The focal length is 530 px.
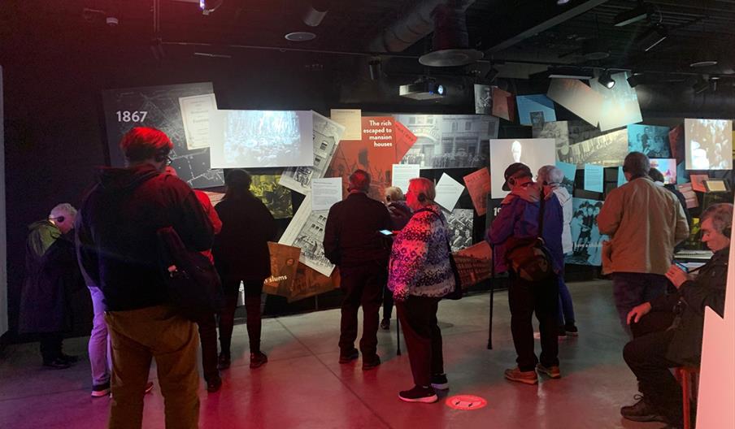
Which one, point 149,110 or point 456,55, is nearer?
point 456,55

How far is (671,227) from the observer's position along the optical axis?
3746 millimetres

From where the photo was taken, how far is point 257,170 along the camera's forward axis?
580 cm

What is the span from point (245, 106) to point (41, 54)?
1931 millimetres

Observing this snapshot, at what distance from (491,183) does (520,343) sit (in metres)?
3.48

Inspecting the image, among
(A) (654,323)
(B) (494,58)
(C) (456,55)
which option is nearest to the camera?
(A) (654,323)

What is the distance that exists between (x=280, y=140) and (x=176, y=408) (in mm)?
3876

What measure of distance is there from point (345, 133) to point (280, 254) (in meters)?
1.58

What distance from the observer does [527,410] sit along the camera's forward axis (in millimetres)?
3359

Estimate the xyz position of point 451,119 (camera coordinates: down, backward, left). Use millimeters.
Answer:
(-1219, -6734, -1073)

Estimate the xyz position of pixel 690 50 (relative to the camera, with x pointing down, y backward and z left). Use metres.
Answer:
(-2.40, -7.74, -4.74)

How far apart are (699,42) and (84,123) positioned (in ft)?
25.8

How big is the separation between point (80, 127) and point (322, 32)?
9.10ft

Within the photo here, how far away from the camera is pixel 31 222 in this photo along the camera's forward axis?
16.3 ft

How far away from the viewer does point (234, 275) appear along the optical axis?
403 cm

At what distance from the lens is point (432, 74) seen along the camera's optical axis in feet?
21.0

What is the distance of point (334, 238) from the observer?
4.18 m

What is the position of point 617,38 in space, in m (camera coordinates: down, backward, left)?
(-2.34, -7.00, -3.32)

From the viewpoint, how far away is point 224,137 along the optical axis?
5.57m

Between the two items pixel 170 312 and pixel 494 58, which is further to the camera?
pixel 494 58

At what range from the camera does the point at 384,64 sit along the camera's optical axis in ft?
20.4

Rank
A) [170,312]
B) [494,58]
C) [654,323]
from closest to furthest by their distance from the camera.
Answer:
[170,312] → [654,323] → [494,58]
